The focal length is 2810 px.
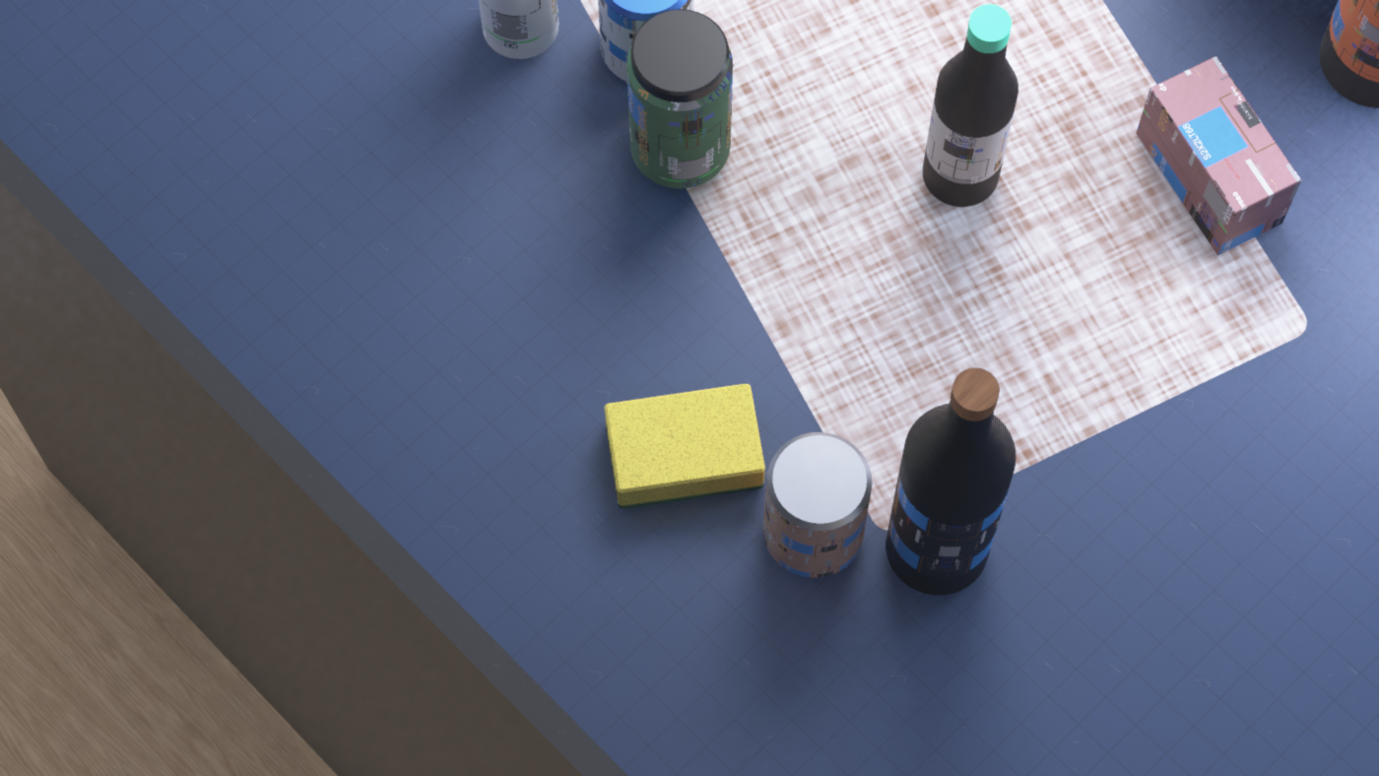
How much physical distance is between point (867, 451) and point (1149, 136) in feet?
1.110

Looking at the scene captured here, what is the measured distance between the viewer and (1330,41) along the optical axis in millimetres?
2189

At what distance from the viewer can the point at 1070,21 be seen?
2.237 meters

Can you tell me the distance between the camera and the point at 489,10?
2169mm

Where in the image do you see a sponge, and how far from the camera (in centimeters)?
[685,446], 205.8 centimeters

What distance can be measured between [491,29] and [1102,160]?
48.7 centimetres

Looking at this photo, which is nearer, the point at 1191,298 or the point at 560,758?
the point at 560,758

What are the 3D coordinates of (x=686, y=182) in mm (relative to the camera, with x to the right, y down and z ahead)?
(-3, -158, 2164)

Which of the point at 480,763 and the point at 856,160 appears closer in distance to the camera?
the point at 480,763

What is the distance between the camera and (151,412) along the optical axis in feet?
6.862

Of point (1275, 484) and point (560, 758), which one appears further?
point (1275, 484)

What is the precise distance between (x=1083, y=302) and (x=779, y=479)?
320 mm

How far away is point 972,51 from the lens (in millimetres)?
1990

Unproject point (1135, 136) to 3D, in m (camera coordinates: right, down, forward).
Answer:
(0.348, -0.197, 2.198)

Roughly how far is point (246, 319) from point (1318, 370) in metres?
0.812

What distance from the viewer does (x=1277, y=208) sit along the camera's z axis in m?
2.128

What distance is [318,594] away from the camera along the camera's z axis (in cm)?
207.4

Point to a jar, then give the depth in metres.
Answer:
(680,98), 2.046 metres

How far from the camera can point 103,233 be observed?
216.5cm
